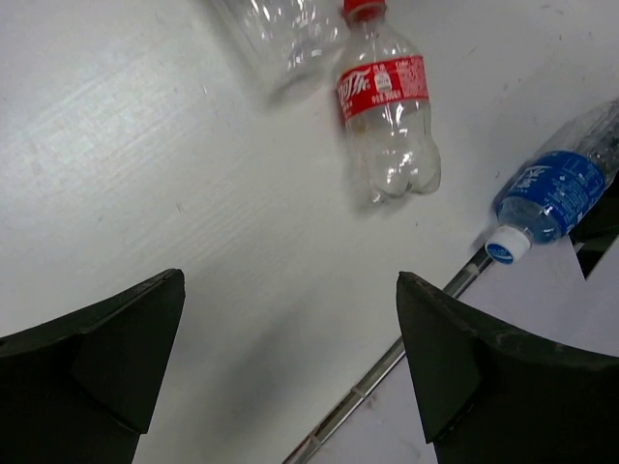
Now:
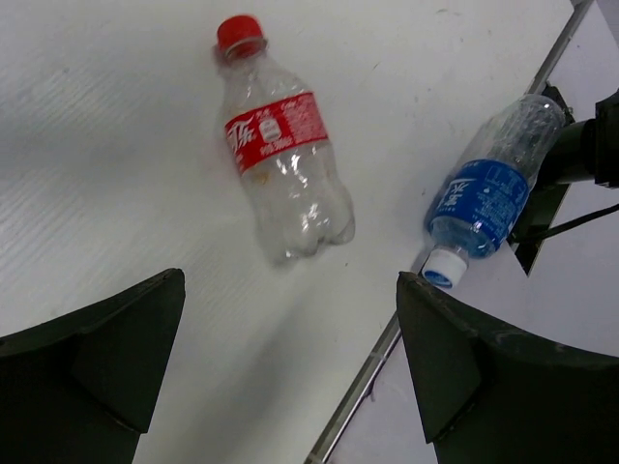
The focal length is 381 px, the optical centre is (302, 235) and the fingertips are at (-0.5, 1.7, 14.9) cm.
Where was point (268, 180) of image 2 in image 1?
[365, 132]
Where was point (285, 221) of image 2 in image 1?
[380, 165]
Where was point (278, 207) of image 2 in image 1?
[373, 153]
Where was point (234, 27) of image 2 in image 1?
out of view
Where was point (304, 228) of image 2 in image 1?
[395, 173]
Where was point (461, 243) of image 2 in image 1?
[528, 224]
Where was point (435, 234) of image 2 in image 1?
[503, 214]
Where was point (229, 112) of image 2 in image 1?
[347, 64]
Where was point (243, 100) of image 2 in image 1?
[362, 54]
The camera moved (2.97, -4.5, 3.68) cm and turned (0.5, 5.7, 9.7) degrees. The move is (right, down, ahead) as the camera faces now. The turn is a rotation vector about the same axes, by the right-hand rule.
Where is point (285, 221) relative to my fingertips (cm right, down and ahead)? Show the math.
Match in image 1: (380, 165)
Lens distortion: small
With the camera's turn undone = (380, 165) rotated by (-0.5, -5.7, -9.7) degrees = (329, 161)
Parallax in y = 161 − 221 = -60 px
Pixels from centre = 161 − 235 = -74 px
Depth = (focal length × move down − pixels from centre × move ahead) ÷ parallax = (381 × (-4.5) − (-74) × 3.68) ÷ (-60) = (-1714.5 − (-272.32)) ÷ (-60) = -1442.18 ÷ (-60) = 24.0 cm
Right of the camera = (x − centre x) × depth ÷ focal length = (285 − 302) × 24.0 ÷ 381 = -1.1 cm
Down from the camera = (y − centre y) × depth ÷ focal length = (221 − 235) × 24.0 ÷ 381 = -0.9 cm
Offset = (right, down, depth) − fingertips = (-1.1, -0.9, 24.0) − (-0.5, 1.7, 14.9) = (-0.6, -2.6, 9.1) cm
Between the fingers? no
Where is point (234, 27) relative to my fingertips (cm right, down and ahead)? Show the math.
Match in image 1: out of view, so can't triangulate
Depth by eye ≈ 23.7 cm
Right of the camera ≈ -4.3 cm
Down from the camera ≈ -13.1 cm
Offset = (right, down, depth) − fingertips = (-4.3, -13.1, 23.7) − (-0.5, 1.7, 14.9) = (-3.8, -14.8, 8.8) cm
Between the fingers? no
